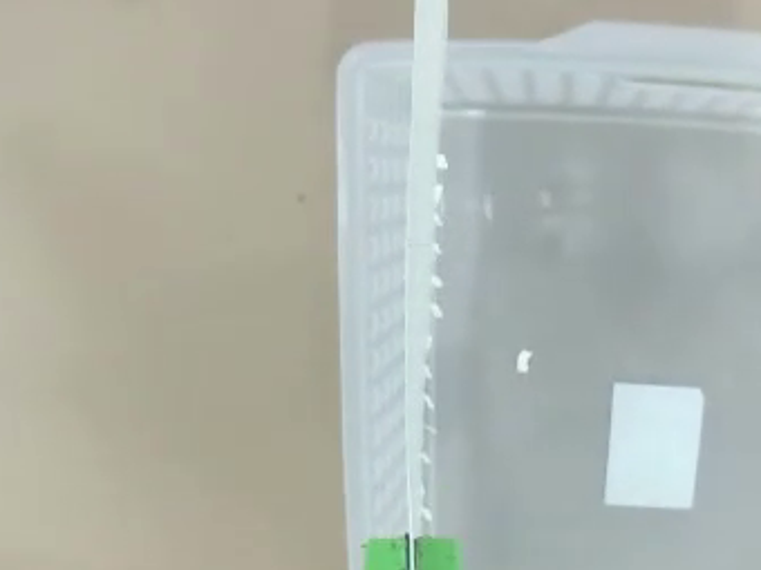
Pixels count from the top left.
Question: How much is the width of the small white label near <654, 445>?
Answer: 35 millimeters

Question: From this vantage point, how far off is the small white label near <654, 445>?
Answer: 309 millimeters

